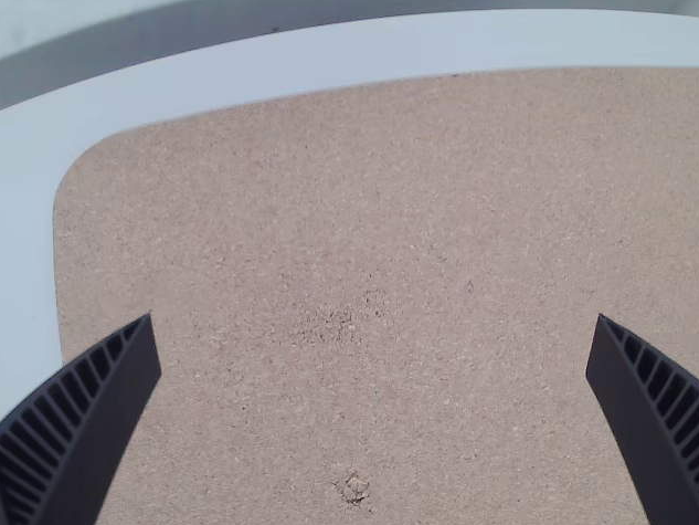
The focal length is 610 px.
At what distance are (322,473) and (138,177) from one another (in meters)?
0.16

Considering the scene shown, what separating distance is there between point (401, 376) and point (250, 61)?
182 millimetres

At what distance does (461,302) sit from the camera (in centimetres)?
26.8

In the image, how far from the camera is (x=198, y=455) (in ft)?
0.78

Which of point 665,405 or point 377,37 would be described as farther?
point 377,37

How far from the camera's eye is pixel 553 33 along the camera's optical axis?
0.33 m

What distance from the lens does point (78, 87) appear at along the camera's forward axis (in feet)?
0.98

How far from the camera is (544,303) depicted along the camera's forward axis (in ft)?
0.89

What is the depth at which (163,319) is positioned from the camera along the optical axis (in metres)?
0.26

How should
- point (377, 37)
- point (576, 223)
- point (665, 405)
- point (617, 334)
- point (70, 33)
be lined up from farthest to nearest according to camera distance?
point (70, 33) > point (377, 37) > point (576, 223) > point (617, 334) > point (665, 405)

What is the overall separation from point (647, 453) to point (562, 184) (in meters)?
0.22

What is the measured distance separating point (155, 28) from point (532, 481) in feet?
1.95

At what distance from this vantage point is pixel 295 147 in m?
0.29

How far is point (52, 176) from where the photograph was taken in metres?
0.28

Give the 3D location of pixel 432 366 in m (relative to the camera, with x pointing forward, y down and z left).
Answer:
(0.258, 0.044, -0.035)

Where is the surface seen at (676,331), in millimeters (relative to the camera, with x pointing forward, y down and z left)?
(270, 34, -166)

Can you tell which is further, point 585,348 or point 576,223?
point 576,223

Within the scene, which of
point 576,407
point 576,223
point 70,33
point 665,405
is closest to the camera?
point 665,405

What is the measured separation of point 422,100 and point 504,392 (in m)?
0.15

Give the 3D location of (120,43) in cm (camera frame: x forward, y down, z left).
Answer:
(61.1, -25.2, 26.7)

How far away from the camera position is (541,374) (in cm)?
25.9

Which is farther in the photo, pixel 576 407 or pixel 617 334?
pixel 576 407

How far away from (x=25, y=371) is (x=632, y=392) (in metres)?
0.26
